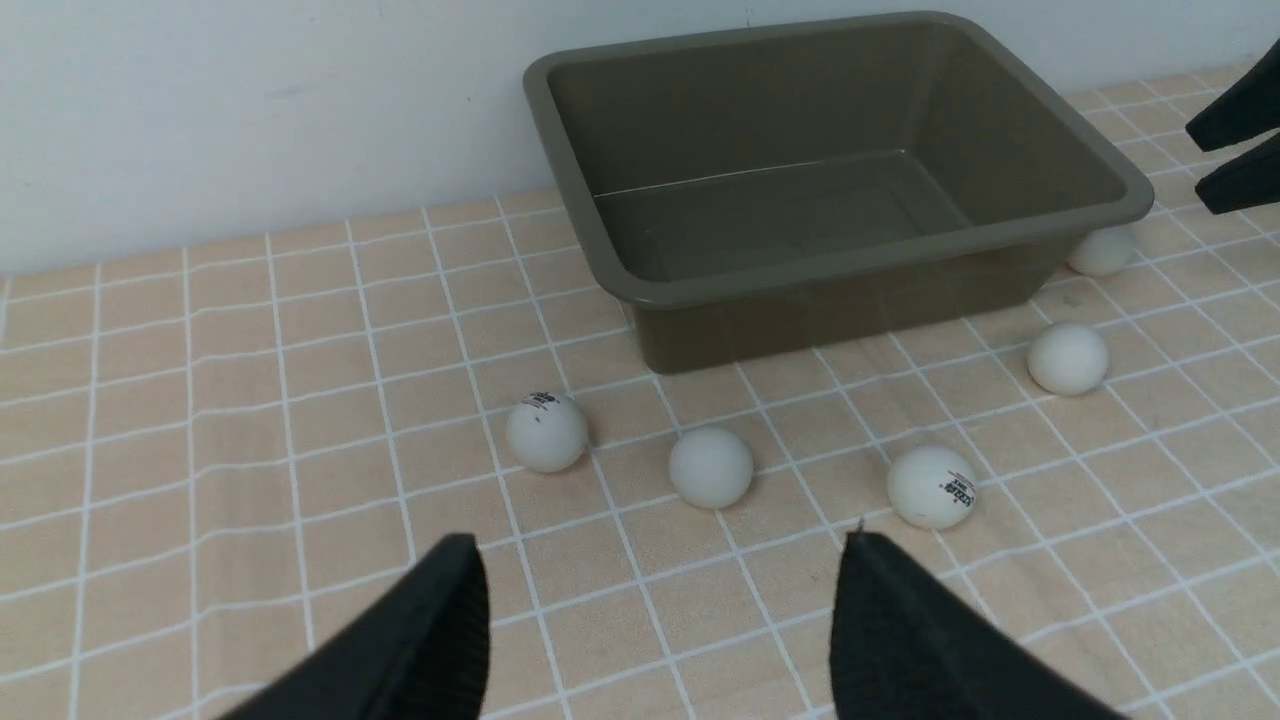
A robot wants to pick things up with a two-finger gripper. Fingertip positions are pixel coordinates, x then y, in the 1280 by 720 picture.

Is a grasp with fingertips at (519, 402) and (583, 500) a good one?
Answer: Yes

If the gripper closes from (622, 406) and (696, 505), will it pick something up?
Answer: No

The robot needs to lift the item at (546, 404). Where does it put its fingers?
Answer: [[507, 409], [563, 507]]

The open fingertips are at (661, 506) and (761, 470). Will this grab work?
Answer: Yes

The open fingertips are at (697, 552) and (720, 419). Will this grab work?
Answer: No

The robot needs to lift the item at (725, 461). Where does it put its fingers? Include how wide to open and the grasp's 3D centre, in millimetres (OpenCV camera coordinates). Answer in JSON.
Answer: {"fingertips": [[626, 477], [792, 486]], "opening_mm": 81, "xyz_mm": [32, 54, 441]}

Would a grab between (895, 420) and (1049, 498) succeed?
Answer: No

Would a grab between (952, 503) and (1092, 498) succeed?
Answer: No

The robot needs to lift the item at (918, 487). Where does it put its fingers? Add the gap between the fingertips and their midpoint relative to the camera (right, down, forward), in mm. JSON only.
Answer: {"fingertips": [[863, 476], [984, 533]], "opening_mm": 61, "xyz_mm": [134, 64, 436]}

